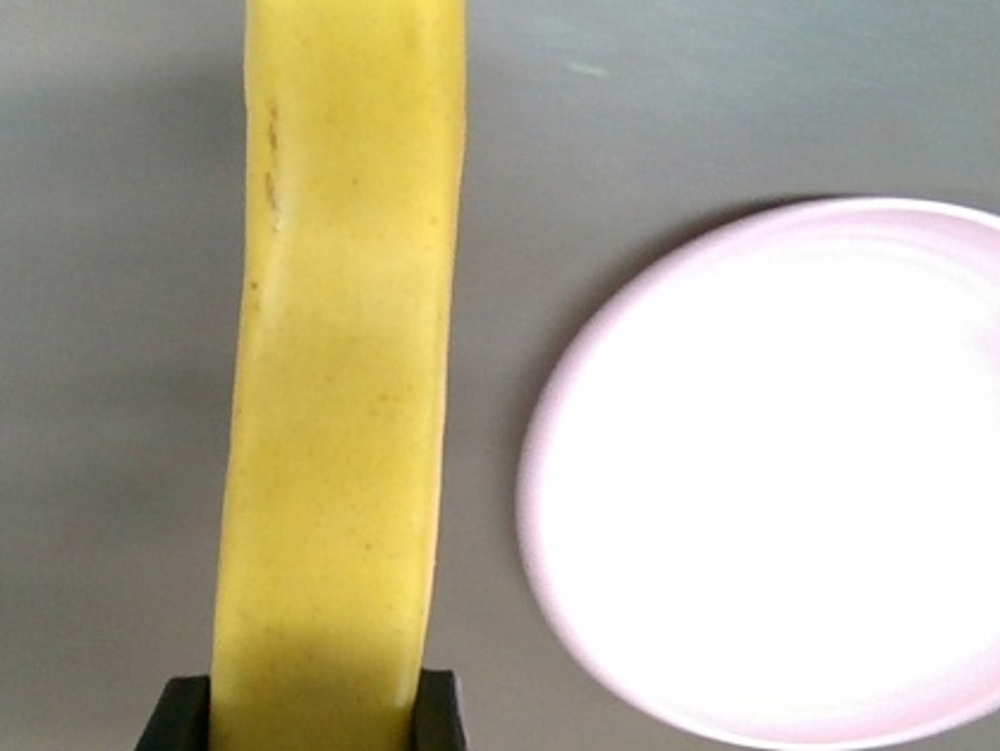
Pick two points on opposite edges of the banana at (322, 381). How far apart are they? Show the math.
True size: about 3.2 cm
Endpoints: (238, 377), (444, 388)
Size in the image = sqrt((444 - 238)^2 + (388 - 377)^2) = 206 px
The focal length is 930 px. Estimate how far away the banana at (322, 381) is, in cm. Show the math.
Depth = focal length * true size / size in the image = 930 * 3.2 / 206 = 14.4 cm
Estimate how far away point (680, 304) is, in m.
0.298
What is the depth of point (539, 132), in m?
0.296
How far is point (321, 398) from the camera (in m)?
0.139
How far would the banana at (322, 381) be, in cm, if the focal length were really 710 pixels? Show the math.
Depth = focal length * true size / size in the image = 710 * 3.2 / 206 = 11.0 cm
